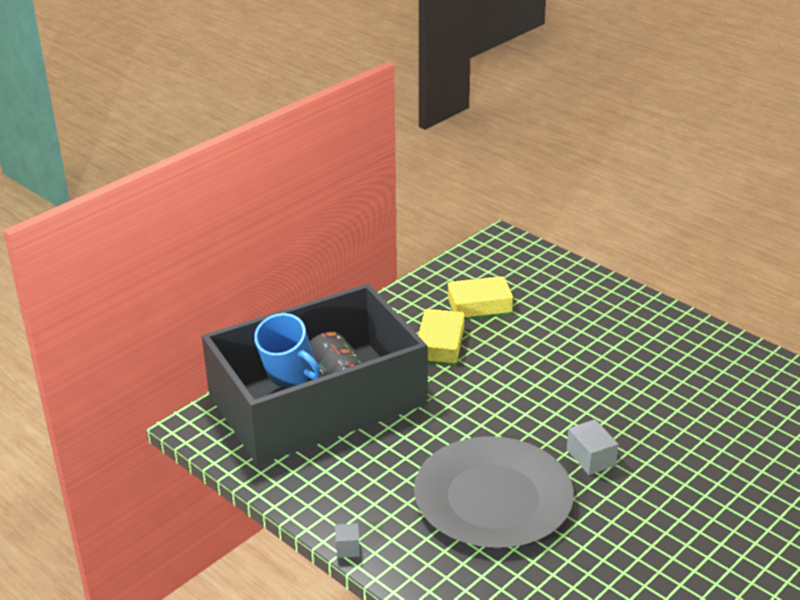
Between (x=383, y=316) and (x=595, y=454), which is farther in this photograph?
(x=383, y=316)

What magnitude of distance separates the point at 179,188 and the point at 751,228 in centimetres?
222.7

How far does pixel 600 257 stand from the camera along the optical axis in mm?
3741

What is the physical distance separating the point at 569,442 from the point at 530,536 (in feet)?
0.683

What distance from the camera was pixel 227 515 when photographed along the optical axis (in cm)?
270.1

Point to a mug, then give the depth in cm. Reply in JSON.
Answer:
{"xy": [282, 340], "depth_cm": 198.9}

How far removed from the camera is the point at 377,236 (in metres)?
2.705

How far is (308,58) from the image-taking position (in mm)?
4970

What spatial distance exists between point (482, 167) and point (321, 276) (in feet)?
5.592

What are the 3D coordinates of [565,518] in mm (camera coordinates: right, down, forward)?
(236, 312, 1766)

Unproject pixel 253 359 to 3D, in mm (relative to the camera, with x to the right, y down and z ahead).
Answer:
(-240, 98, 2030)

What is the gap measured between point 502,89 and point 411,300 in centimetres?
262.1

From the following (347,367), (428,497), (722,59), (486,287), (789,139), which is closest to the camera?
(428,497)

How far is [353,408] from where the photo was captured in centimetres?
192.7

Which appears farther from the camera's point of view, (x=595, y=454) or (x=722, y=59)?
(x=722, y=59)

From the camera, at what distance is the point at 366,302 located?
2089mm

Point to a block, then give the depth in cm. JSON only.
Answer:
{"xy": [347, 540], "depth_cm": 171.5}

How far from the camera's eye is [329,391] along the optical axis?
1.884m

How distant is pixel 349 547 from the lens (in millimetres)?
1722
